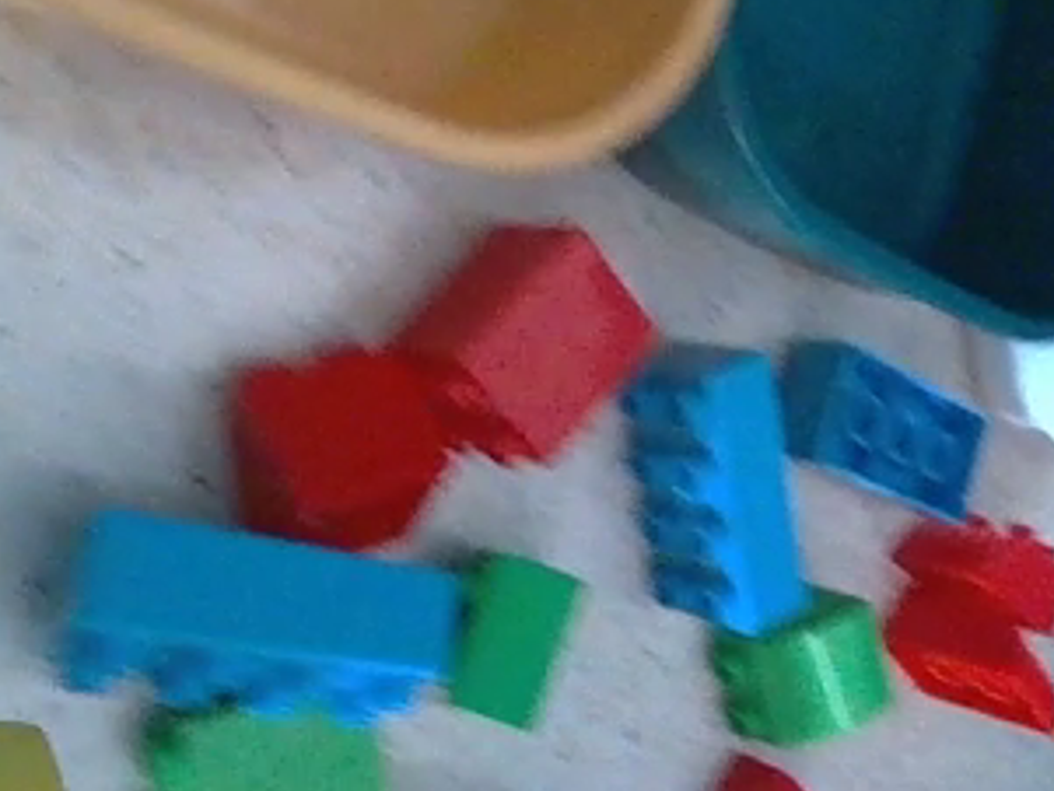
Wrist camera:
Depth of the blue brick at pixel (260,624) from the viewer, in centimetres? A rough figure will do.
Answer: 23 centimetres
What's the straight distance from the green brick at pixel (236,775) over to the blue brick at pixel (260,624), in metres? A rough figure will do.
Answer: 0.04 metres
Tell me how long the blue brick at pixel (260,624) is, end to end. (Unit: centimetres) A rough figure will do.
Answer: 6 centimetres
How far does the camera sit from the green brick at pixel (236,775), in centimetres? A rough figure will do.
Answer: 25 centimetres
